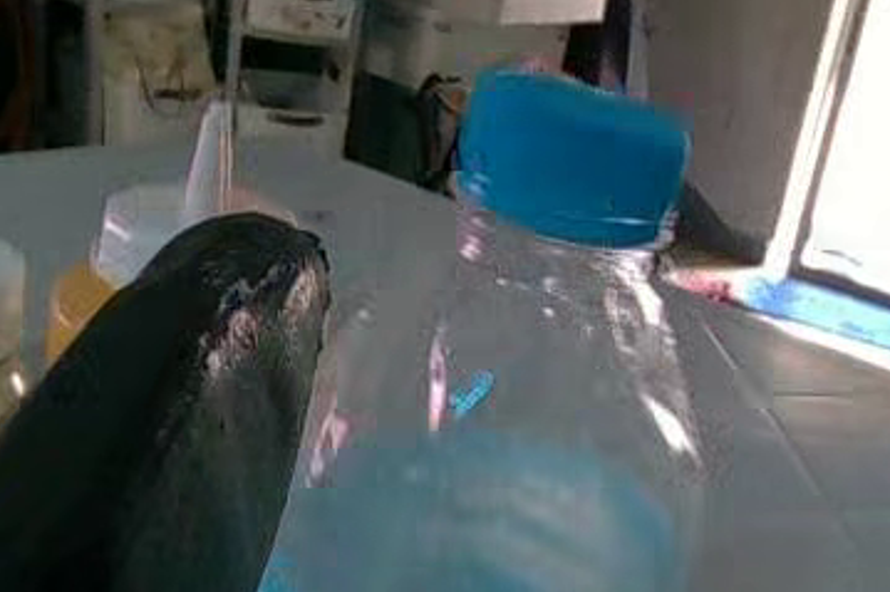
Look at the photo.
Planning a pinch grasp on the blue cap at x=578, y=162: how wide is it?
21 millimeters
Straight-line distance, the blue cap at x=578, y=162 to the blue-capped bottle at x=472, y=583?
55 millimeters
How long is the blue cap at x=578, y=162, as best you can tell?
30 millimeters
